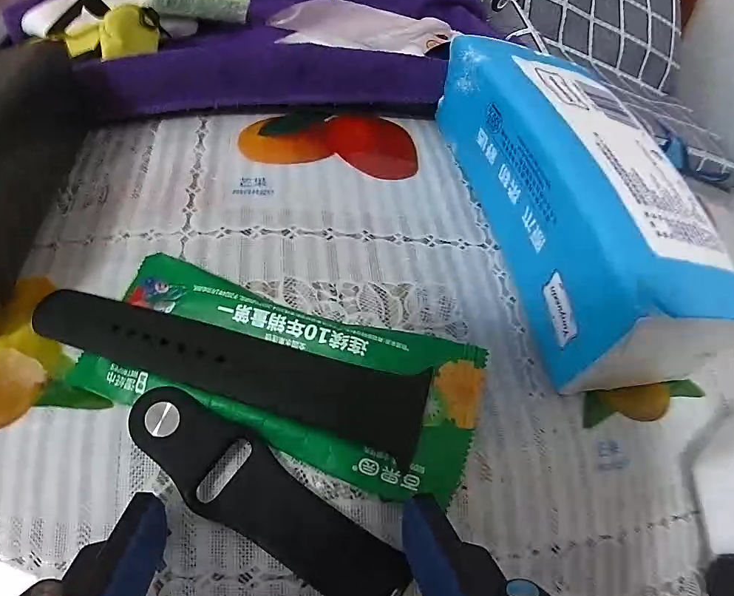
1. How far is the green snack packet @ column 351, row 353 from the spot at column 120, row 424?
Approximately 72 mm.
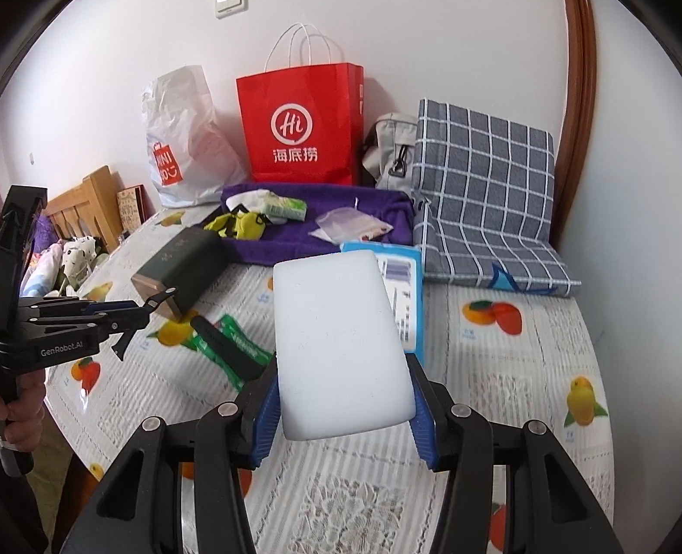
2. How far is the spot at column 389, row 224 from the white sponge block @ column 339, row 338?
Approximately 332 mm.
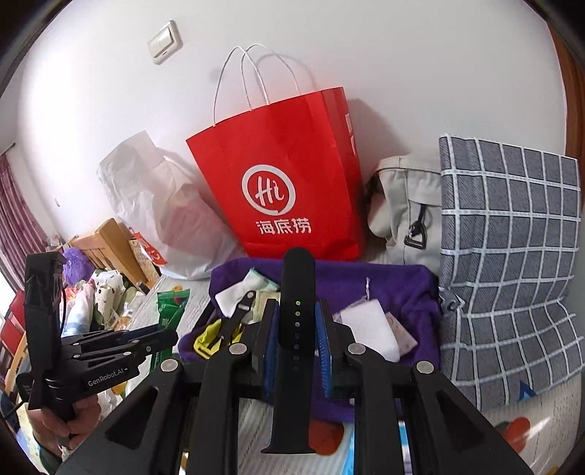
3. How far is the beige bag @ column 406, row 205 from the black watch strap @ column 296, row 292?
Approximately 230 mm.
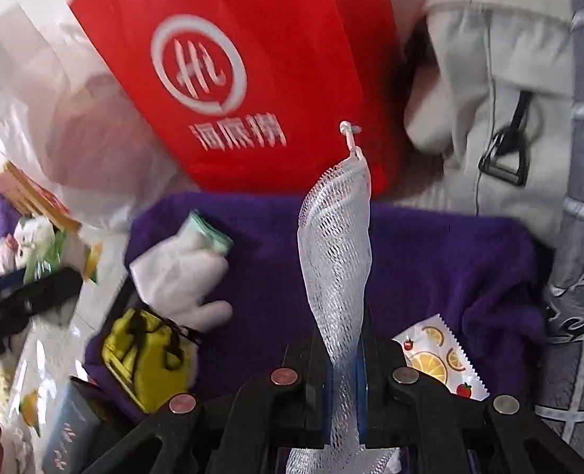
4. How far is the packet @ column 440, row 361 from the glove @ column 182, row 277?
Approximately 205 mm.
